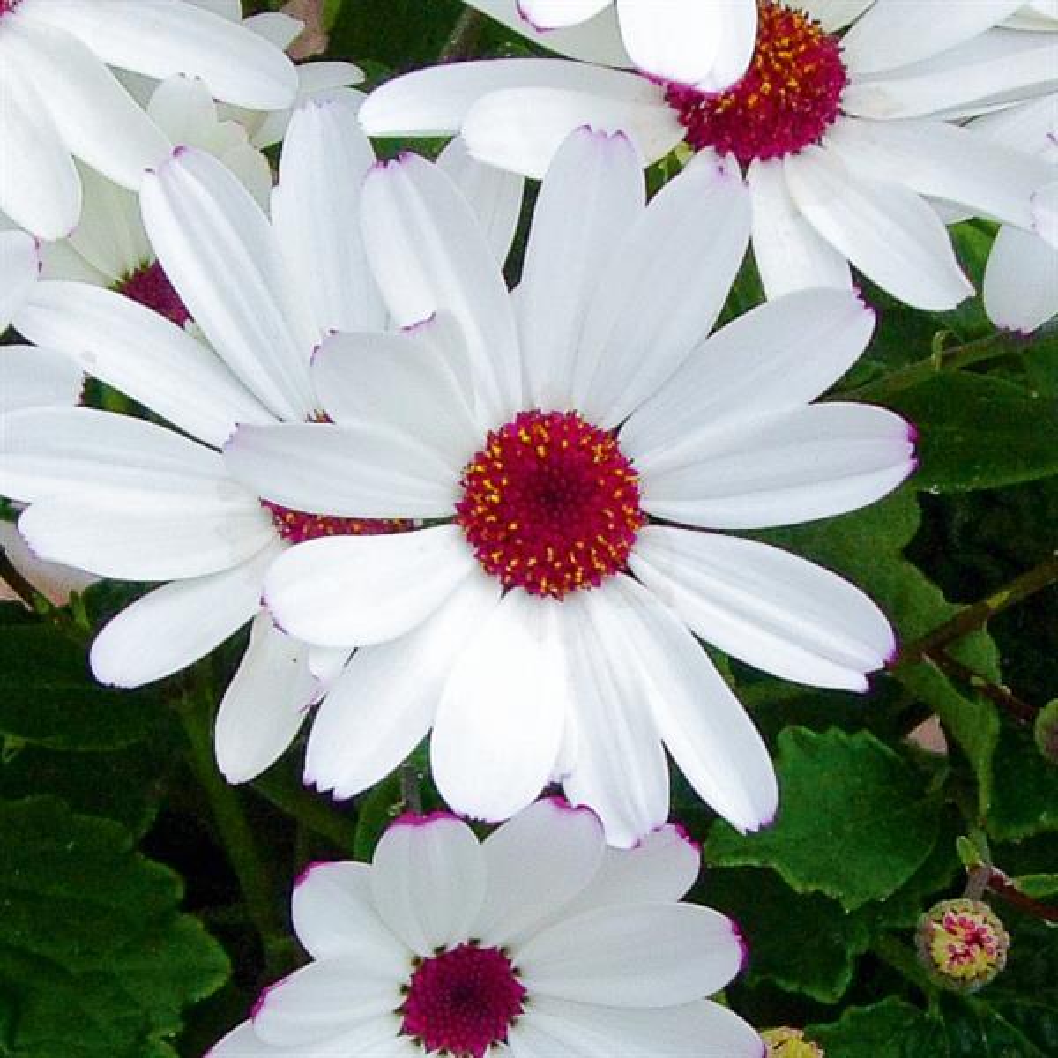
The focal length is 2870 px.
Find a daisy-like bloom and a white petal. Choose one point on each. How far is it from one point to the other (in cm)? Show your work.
Daisy-like bloom: at (575, 499), depth ≈ 22.0 cm
White petal: at (572, 253), depth ≈ 20.7 cm
Difference across the image ≈ 1.8 cm
Depth difference = 22.0 − 20.7 = 1.3 cm
Total distance = √(difference across the image² + depth difference²) = √(1.8² + 1.3²) = 2.2 cm
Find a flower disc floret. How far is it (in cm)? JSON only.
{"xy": [551, 503], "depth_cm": 22.0}
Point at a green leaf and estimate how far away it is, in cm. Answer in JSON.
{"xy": [838, 819], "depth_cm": 24.4}
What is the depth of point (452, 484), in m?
0.216
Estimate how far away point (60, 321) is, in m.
0.210
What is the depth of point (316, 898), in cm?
20.8
